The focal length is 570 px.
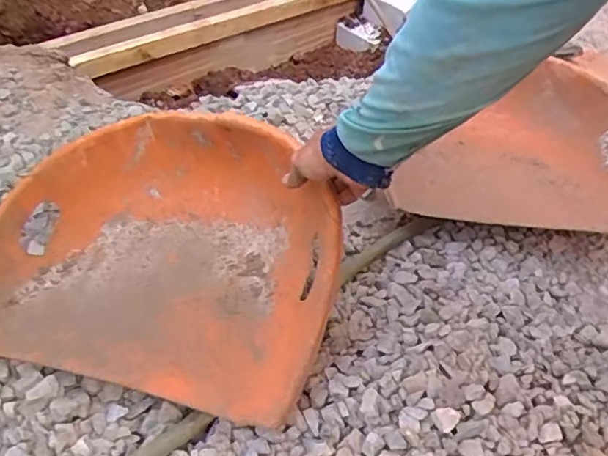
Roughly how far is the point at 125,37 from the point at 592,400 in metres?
1.526

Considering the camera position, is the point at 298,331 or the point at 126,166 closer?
the point at 298,331

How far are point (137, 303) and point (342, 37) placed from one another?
1.716 m

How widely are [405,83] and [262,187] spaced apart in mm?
375

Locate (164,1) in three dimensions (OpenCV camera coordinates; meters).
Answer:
(-0.514, -0.834, 2.070)

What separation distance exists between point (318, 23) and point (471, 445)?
5.989 ft

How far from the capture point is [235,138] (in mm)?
764

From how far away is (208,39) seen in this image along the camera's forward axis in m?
1.830

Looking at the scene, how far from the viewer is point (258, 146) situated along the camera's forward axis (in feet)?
2.444

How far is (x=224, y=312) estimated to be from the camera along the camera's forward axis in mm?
653

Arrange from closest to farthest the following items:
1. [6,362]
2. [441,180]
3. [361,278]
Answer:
1. [6,362]
2. [361,278]
3. [441,180]

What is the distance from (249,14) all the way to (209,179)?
49.38 inches

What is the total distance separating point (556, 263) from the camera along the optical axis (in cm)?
83.1

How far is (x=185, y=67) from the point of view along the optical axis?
1844 millimetres

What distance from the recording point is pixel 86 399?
571 millimetres

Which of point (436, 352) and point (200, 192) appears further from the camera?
point (200, 192)

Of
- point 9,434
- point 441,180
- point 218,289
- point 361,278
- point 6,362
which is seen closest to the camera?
point 9,434

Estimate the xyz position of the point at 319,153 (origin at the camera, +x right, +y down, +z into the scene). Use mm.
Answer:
(16, -78, 594)

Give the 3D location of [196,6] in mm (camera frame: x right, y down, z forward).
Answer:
(-365, -748, 1904)

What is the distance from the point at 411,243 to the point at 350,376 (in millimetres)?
274

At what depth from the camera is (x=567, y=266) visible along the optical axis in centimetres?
83.0

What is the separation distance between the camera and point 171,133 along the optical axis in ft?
2.606

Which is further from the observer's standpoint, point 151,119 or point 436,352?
point 151,119
